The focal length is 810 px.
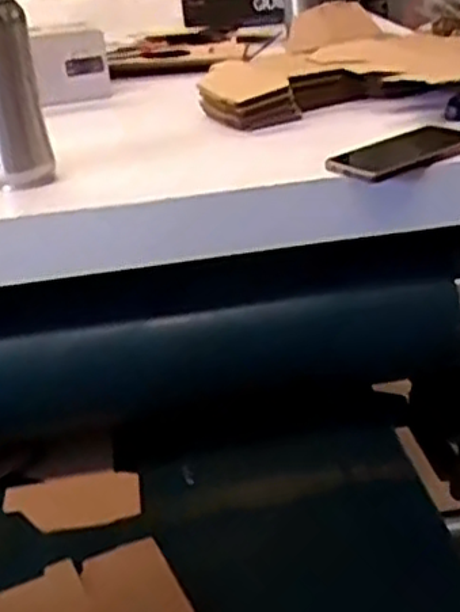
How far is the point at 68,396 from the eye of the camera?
3.236ft

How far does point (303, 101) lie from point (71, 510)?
2.004ft

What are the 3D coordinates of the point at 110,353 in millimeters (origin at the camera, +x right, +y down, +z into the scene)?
(-139, 55, 943)

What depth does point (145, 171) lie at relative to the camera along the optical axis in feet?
3.13

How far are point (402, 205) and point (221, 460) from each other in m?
0.38

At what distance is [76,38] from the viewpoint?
48.73 inches

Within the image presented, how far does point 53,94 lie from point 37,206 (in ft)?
1.54

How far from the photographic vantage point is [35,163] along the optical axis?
0.89m

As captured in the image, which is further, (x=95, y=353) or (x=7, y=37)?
(x=95, y=353)

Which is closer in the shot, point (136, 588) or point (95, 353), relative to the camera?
point (136, 588)

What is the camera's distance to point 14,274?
2.754 feet

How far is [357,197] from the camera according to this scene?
2.764 ft

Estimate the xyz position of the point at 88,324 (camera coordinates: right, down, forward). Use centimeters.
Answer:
(-16.1, 2.2, 92.5)

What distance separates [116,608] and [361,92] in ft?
2.30

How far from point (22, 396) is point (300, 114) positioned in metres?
0.50

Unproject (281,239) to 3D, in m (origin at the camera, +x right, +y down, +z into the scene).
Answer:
(0.055, -0.070, 0.860)

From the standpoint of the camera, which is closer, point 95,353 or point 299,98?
point 95,353

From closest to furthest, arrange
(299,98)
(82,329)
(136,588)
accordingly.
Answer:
(136,588)
(82,329)
(299,98)

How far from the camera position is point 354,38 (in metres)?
1.21

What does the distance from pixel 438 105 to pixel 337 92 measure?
0.14m

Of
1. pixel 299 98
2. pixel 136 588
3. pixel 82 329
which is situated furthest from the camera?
pixel 299 98

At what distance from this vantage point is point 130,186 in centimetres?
94.3

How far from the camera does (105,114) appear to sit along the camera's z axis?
1332mm
